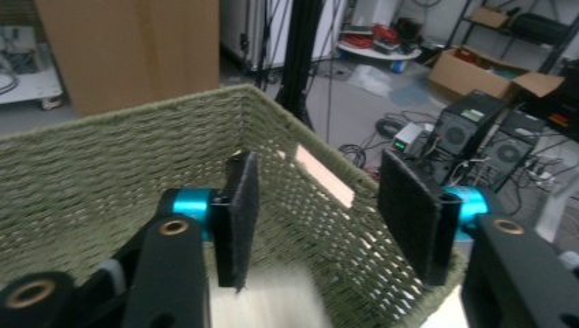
**Where along the depth axis is the surface at (295, 135), counting from the camera?**
approximately 275mm

**Where along the depth axis is the surface at (71, 309), counting from the camera?**
approximately 49mm

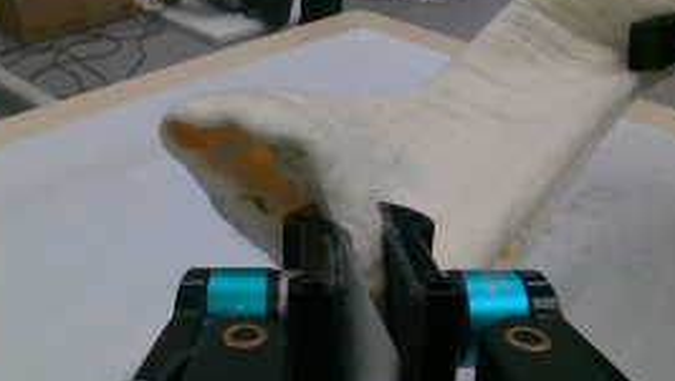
**Where along the depth axis is the surface at (524, 296), counting from the camera?**
approximately 85mm

**Where along the depth axis is the surface at (39, 39), counting from the camera?**
approximately 2095mm

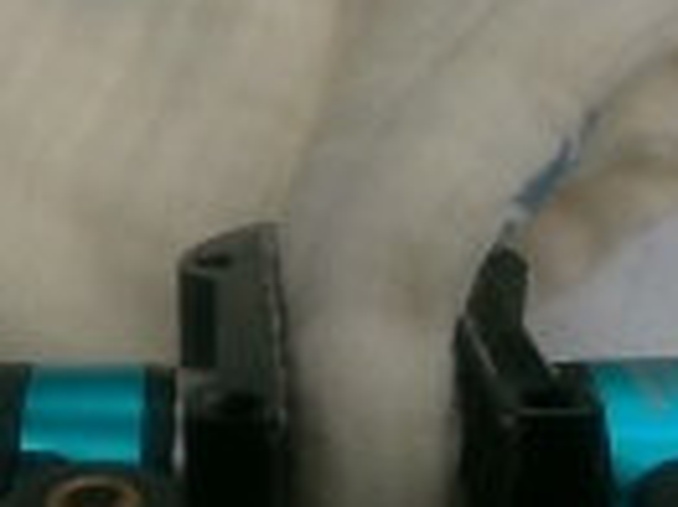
**Where along the depth axis is the surface at (359, 338), counting from the camera?**
approximately 87mm

**Where along the depth axis is the surface at (634, 468), counting from the camera?**
approximately 78mm

